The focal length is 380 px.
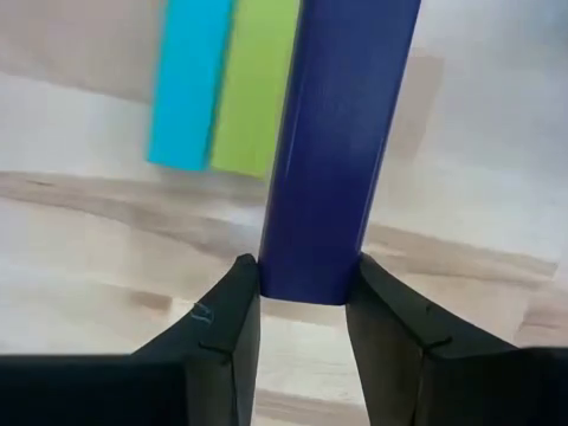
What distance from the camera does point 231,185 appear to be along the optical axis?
0.569 feet

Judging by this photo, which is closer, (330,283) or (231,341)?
(231,341)

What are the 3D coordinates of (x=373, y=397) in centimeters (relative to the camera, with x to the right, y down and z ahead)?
(1.9, 4.0, 8.4)

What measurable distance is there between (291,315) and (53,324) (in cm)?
12.2

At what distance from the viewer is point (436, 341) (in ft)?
0.209

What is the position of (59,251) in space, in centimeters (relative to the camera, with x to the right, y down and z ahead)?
(-10.8, 1.8, 18.1)

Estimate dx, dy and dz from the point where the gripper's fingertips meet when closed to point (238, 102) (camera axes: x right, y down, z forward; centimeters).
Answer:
(-2.5, -6.1, 4.0)

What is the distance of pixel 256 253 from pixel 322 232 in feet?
0.313

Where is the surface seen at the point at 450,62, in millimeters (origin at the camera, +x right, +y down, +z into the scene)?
(69, -63, 160)

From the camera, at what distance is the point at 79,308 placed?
19.0 centimetres

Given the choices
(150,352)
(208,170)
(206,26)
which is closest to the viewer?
(150,352)

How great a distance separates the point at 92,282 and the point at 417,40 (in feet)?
0.603

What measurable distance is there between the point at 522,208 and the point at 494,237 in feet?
0.058

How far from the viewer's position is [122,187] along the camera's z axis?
6.81 inches

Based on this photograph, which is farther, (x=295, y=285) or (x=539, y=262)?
(x=539, y=262)

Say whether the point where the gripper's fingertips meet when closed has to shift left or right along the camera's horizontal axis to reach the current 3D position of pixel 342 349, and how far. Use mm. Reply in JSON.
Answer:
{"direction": "right", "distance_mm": 23}

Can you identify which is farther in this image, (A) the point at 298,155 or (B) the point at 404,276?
(B) the point at 404,276

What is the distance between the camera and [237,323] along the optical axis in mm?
67

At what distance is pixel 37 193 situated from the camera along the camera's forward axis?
0.568ft

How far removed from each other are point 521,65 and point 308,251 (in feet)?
0.443

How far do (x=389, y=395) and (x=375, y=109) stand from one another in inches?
2.31

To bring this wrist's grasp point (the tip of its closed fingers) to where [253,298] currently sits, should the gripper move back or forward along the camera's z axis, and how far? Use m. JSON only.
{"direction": "back", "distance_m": 0.029}

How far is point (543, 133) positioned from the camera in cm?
16.9

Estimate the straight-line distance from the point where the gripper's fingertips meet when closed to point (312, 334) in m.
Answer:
0.097

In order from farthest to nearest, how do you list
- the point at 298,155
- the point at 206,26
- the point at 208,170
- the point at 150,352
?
the point at 208,170
the point at 206,26
the point at 298,155
the point at 150,352

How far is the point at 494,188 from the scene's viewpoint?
0.176 meters

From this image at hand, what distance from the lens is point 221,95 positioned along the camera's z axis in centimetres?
14.9
